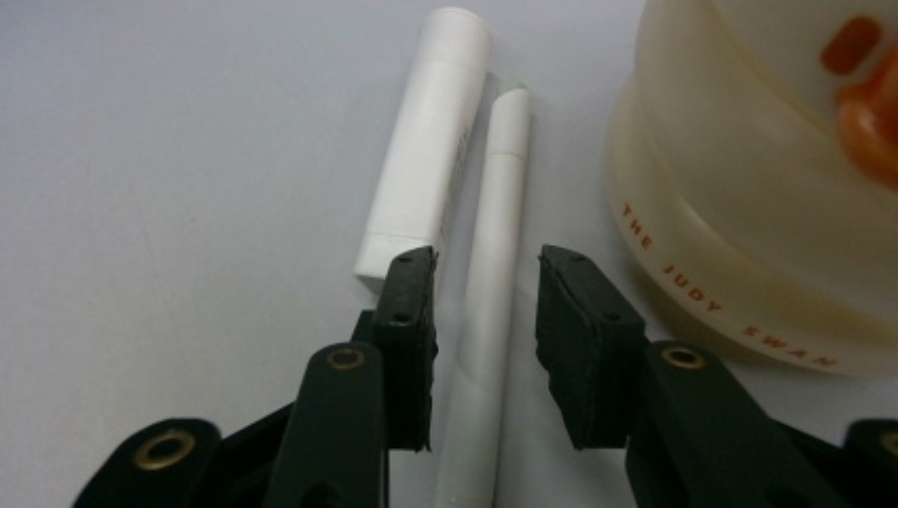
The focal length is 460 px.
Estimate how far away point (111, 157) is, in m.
0.17
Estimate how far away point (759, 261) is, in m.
0.08
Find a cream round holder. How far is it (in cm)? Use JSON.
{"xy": [759, 223], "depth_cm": 7.4}
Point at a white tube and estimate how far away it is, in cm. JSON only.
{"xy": [467, 483], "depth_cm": 10.1}
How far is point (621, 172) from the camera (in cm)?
11.1
